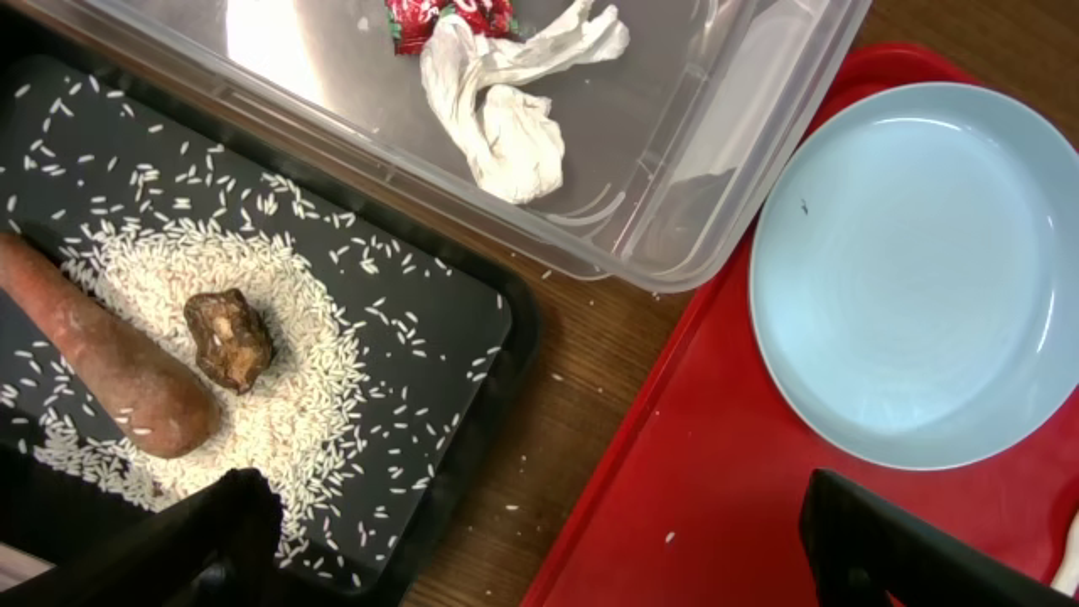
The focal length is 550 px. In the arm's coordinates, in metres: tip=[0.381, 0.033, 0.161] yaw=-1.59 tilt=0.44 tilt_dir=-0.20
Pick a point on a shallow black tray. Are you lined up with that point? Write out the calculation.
Shallow black tray: pixel (481, 312)
Spot straight below the gripper: (507, 368)
Offset right in the picture ~ -0.012 m
Offset up in the picture ~ 0.026 m
Picture right, in the arm's axes = (cos(yaw), sin(yaw)) = (cos(-1.59), sin(-1.59)) = (-0.019, -1.000)
Picture up, in the arm's axes = (-sin(yaw), cos(yaw)) = (1.000, -0.019)
Move = offset right * picture right + offset up * picture up = -0.012 * (-0.019, -1.000) + 0.026 * (1.000, -0.019) = (0.026, 0.012) m
New position = tip + move = (0.381, 0.033) + (0.026, 0.012) = (0.407, 0.045) m
Distance to move = sqrt(0.026**2 + 0.012**2) = 0.029 m
Lined up (within 0.02 m)? 0.029 >= 0.02, so no
